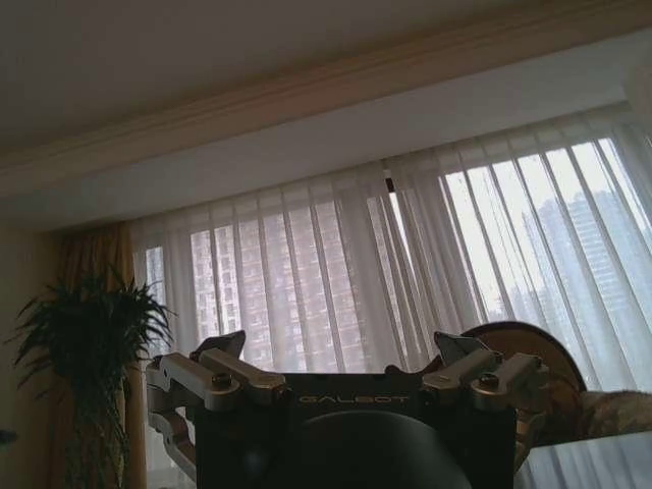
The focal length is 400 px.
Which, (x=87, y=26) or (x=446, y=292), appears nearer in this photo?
(x=87, y=26)

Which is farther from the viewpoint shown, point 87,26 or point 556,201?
point 556,201

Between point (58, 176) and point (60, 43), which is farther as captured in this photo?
point (58, 176)

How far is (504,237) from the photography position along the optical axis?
8.463 ft

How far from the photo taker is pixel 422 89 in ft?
6.513

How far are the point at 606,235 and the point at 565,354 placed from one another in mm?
1105

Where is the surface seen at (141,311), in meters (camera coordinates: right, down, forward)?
(-0.968, 0.344, 2.126)

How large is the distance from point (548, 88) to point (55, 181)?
2789mm

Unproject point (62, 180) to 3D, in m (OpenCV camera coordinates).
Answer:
(-1.450, -0.373, 2.210)

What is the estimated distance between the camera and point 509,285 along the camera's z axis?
8.163 ft

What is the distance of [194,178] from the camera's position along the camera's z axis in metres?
2.469

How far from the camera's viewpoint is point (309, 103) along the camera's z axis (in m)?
2.046

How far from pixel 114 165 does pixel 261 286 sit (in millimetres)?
1171

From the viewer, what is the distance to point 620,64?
2072 mm

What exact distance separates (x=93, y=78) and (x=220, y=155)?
2.287ft

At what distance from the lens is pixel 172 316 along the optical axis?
280.1 centimetres

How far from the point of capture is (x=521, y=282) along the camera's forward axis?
2.480 metres

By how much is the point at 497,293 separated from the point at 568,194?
826 millimetres

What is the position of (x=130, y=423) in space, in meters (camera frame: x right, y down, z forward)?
(-1.228, 1.136, 2.543)

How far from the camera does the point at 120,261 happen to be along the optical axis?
9.285 ft

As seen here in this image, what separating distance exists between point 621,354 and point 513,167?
51.35 inches
